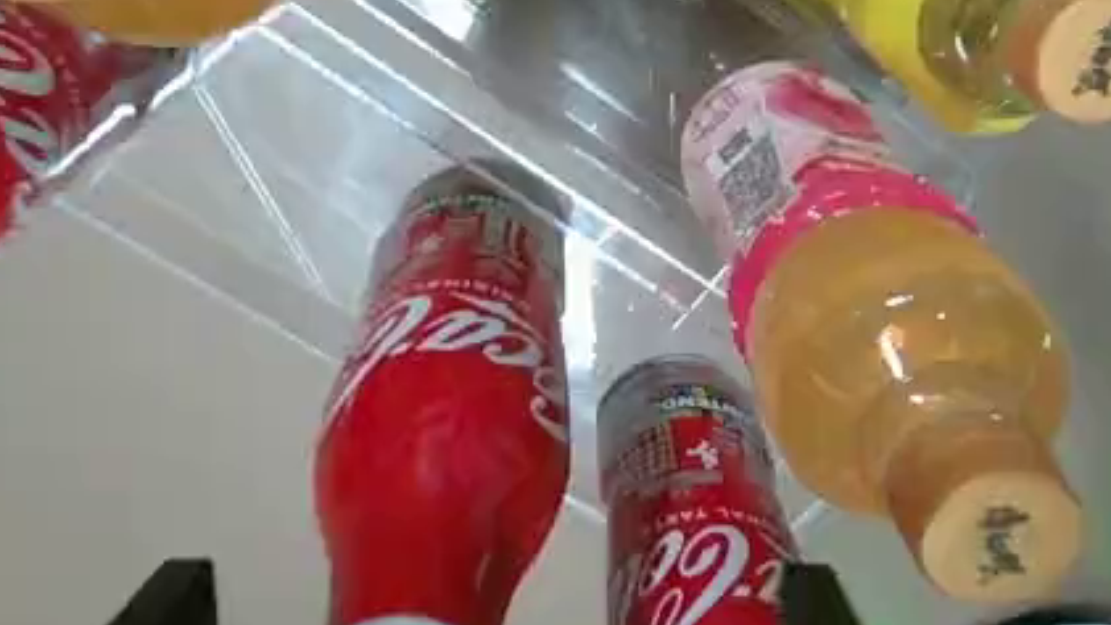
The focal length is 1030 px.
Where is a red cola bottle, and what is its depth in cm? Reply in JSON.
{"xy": [444, 460], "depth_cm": 18.4}
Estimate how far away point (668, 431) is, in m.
0.290
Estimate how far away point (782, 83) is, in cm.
33.1
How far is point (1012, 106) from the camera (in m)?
0.255
